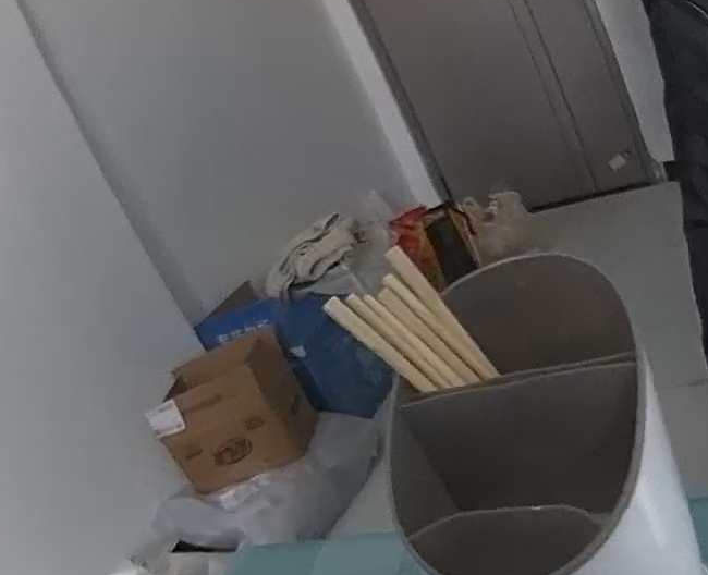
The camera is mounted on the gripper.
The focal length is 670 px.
Looking through the camera, the point at column 156, row 138 is about 1.6m away.
In the comparison between the point at column 98, row 534 and the point at column 248, row 160, the closer to the camera is the point at column 98, row 534.
Of the point at column 40, row 404 and the point at column 516, row 85, the one sitting further away is the point at column 516, row 85.
Between the point at column 203, row 164 and the point at column 300, row 5, the one that lies farther from the camera is the point at column 300, row 5.
As the crow flies, the point at column 40, row 404 to the point at column 203, row 164 is 0.8m.
Straight-line distance, the point at column 248, row 160 to the point at column 98, row 534: 1.1m.
